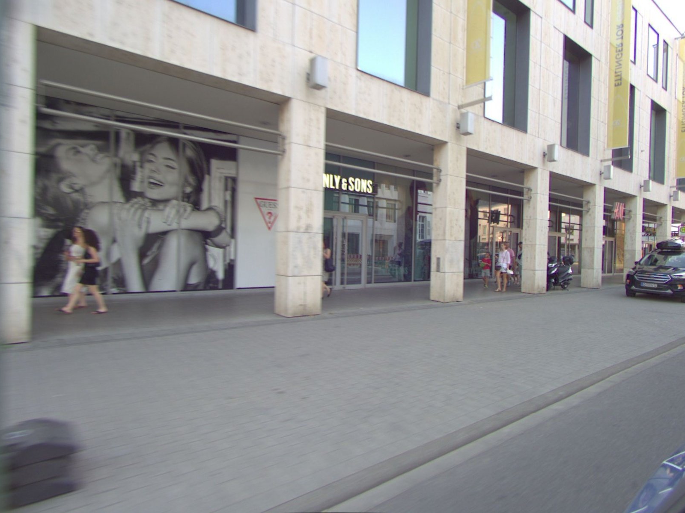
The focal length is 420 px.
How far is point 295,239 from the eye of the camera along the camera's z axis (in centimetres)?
852

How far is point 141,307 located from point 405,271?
13.0m

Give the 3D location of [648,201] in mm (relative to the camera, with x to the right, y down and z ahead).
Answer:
(17529, -2998, 24580)

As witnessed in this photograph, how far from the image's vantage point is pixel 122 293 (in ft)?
31.2

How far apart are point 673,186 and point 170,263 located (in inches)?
1061

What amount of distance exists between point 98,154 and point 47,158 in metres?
0.93

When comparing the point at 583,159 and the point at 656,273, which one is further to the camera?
the point at 583,159

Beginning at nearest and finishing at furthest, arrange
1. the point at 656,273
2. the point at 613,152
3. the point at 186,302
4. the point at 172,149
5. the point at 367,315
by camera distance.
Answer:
the point at 367,315 → the point at 186,302 → the point at 172,149 → the point at 656,273 → the point at 613,152

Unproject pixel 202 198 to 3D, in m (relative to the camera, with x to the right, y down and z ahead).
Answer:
(-3.52, -1.41, 10.61)

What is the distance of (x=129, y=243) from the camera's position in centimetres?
960

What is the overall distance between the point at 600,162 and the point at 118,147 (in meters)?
17.9

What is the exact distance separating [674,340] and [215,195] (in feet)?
33.0

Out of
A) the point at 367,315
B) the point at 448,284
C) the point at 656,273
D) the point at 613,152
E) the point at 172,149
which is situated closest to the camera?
the point at 367,315

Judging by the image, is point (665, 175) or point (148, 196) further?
point (665, 175)

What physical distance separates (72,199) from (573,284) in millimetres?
18519

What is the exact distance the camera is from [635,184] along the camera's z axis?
20.3 m

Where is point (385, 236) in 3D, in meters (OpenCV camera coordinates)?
(4.55, -2.07, 44.73)

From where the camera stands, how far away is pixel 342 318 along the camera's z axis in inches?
330

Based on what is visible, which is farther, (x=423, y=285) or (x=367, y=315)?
(x=423, y=285)

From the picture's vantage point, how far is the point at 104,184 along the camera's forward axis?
30.4 ft

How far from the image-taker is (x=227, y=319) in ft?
25.7

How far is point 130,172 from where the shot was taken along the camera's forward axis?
9552 mm

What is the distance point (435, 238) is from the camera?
38.9 ft
